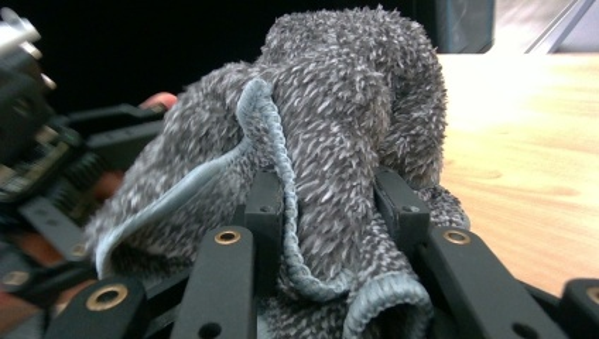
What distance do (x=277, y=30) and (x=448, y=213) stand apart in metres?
0.091

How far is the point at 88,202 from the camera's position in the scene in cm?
16.8

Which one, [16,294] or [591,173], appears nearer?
[16,294]

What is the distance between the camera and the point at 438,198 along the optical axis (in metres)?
0.103

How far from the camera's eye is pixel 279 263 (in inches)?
2.85

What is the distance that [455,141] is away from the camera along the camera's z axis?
318mm

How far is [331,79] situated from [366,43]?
0.021 meters

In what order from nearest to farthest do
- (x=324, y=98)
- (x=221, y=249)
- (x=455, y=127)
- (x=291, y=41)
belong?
(x=221, y=249) < (x=324, y=98) < (x=291, y=41) < (x=455, y=127)

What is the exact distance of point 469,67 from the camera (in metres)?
0.432

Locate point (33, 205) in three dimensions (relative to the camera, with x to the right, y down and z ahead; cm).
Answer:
(-11.9, 1.6, 13.6)

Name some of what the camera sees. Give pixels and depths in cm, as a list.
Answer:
- grey fuzzy cloth [339, 106]: 8.2 cm
- table [524, 141]: 28.7 cm

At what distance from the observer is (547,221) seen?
8.63 inches

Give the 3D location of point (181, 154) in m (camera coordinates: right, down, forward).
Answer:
(-0.034, -0.004, 0.089)

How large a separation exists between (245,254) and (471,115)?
0.358m

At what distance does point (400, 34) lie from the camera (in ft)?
0.320

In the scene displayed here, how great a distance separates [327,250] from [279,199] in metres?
0.017

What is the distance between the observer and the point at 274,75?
0.090m

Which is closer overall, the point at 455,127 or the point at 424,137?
the point at 424,137
